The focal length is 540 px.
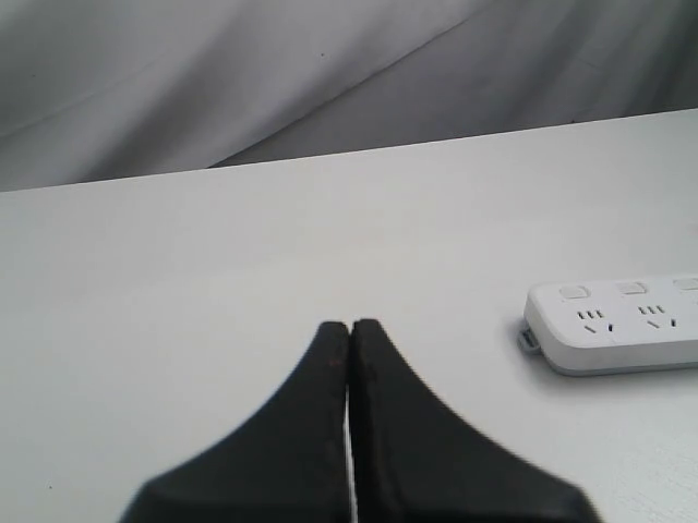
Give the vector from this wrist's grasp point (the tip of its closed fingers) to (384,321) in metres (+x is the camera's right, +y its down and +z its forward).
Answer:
(0.027, 0.033, 0.293)

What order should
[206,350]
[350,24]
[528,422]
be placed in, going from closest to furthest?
[528,422] < [206,350] < [350,24]

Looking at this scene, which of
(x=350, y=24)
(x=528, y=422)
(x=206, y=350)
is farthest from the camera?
(x=350, y=24)

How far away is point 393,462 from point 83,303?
1.509ft

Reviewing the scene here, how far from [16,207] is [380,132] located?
61.9 centimetres

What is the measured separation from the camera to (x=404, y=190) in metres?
0.608

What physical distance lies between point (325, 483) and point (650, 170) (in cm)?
65.7

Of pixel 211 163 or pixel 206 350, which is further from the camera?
pixel 211 163

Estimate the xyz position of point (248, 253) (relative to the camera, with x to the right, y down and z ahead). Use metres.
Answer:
(-0.095, 0.015, 0.514)

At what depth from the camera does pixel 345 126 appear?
3.269ft

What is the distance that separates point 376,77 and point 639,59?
0.541m

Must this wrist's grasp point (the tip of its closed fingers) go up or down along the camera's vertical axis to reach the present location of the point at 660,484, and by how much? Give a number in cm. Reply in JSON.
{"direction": "down", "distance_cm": 9.6}

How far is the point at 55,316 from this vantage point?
1.467ft

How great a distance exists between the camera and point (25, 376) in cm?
38.8

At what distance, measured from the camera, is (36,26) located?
2.524ft

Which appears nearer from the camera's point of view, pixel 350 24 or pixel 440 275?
pixel 440 275

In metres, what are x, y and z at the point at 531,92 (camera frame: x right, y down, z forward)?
(0.367, -0.289, 1.074)

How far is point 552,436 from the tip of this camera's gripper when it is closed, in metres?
0.241

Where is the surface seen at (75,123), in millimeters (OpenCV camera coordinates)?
(-425, -178, 849)

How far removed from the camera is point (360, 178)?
643 mm

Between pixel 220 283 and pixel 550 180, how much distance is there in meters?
0.377

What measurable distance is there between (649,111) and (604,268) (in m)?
0.852

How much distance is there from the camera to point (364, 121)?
100.3 centimetres

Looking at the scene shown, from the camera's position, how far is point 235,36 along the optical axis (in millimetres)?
853

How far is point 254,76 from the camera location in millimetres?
896

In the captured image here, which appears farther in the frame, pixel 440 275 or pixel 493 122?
pixel 493 122

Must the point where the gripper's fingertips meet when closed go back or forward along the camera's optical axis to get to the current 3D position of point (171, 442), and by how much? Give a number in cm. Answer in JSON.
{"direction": "forward", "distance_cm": 21.0}
